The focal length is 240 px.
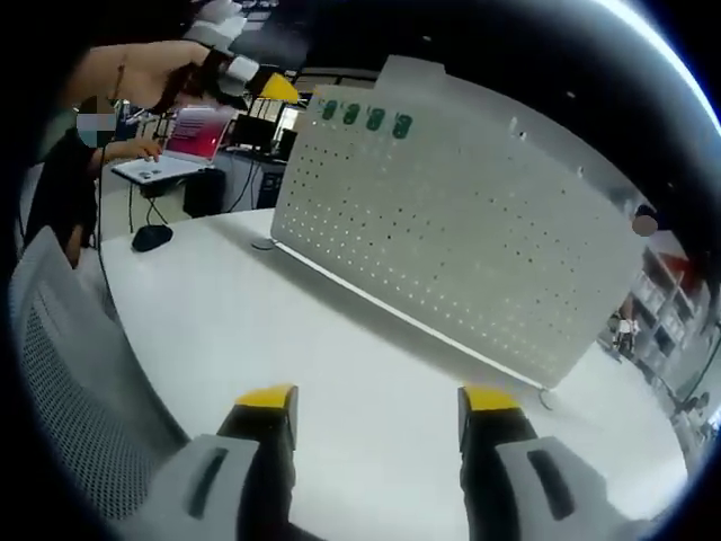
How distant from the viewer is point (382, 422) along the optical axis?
232 millimetres

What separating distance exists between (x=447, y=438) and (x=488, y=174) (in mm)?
373

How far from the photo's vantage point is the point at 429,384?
0.308m

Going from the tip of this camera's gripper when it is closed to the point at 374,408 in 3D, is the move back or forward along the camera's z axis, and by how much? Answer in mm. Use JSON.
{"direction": "forward", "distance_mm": 118}

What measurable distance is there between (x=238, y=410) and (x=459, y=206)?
14.53 inches

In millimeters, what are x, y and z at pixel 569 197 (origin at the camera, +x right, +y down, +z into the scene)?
(306, -125, 266)

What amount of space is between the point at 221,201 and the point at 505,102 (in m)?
3.423

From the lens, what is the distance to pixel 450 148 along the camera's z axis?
12.67 inches

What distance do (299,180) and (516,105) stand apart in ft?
9.753

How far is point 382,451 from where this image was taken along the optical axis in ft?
0.646

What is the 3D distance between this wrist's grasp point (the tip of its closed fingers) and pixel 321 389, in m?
0.156

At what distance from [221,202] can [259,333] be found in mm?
2473

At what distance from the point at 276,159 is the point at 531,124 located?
9.708 feet

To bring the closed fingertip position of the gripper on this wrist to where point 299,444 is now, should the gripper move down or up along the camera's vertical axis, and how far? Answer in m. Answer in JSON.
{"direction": "down", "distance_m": 0.102}

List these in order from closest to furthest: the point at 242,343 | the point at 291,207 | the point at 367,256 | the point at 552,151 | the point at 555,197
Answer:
the point at 242,343 < the point at 555,197 < the point at 367,256 < the point at 291,207 < the point at 552,151

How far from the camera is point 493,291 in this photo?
360 millimetres

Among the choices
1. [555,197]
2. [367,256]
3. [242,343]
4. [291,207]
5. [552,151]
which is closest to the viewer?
[242,343]

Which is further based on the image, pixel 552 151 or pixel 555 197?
pixel 552 151

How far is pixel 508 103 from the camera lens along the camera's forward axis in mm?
1919

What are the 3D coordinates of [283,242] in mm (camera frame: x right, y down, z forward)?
(-204, -76, 503)

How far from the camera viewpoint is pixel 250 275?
14.92 inches

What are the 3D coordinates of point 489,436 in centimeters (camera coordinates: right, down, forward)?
(4.1, 5.7, 6.3)

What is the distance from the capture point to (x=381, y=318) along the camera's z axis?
414mm

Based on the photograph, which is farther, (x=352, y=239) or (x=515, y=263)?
(x=352, y=239)

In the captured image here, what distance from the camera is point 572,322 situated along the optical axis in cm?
31.2

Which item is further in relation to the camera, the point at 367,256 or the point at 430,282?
the point at 367,256

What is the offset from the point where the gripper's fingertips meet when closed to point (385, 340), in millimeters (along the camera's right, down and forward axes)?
(6, 45, 238)
